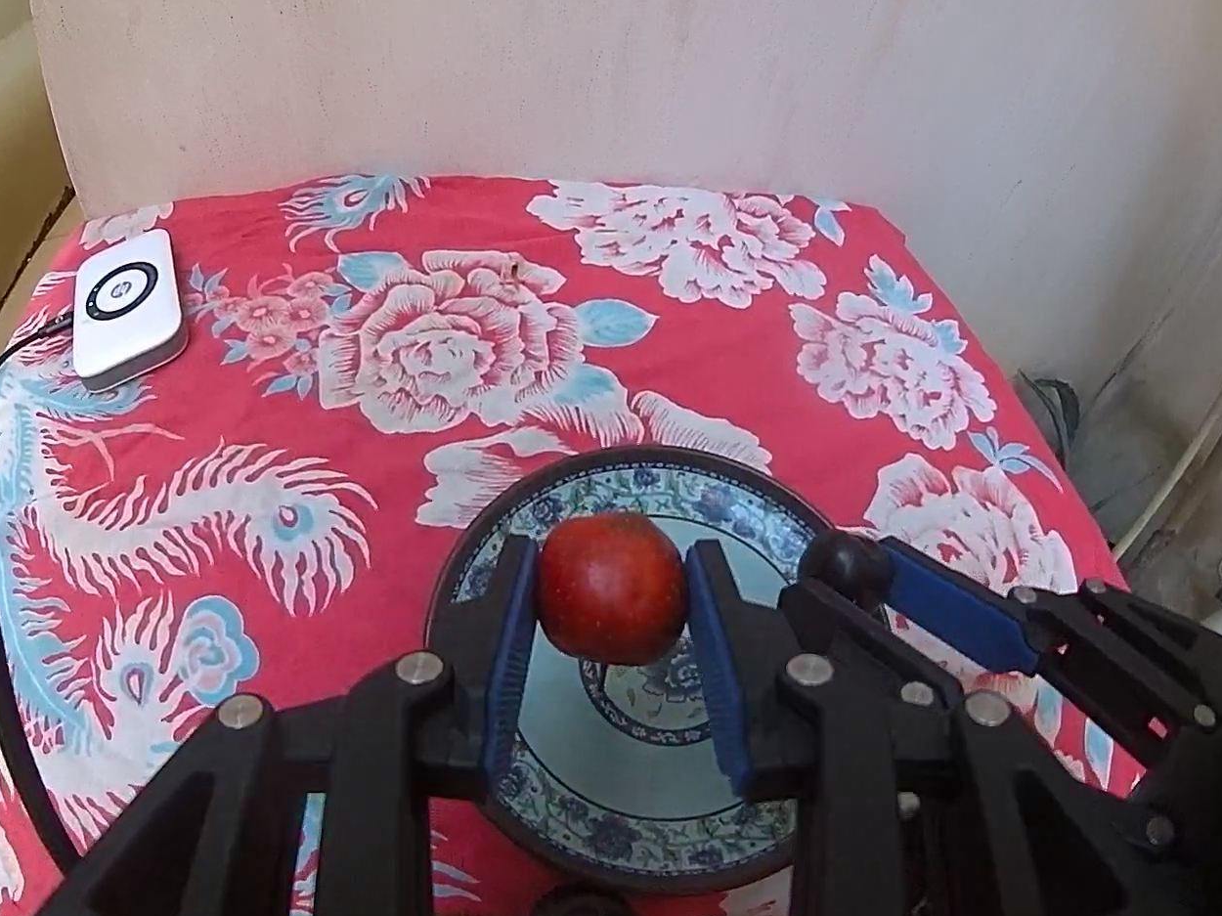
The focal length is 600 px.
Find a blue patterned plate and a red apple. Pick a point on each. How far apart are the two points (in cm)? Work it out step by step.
Blue patterned plate: pixel (593, 829), depth ~ 13.2 cm
Red apple: pixel (610, 587), depth ~ 10.5 cm
Gap across the image ~ 8.3 cm
Depth gap = 13.2 - 10.5 = 2.7 cm
Straight-line distance = sqrt(gap across the image**2 + depth gap**2) = sqrt(8.3**2 + 2.7**2) = 8.7 cm
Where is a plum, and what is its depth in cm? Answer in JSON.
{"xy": [845, 562], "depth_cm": 13.5}
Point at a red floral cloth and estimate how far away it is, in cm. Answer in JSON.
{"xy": [457, 340], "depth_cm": 24.6}
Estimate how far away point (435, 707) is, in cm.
7.2
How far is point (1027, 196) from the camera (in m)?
0.426
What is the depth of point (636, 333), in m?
0.271
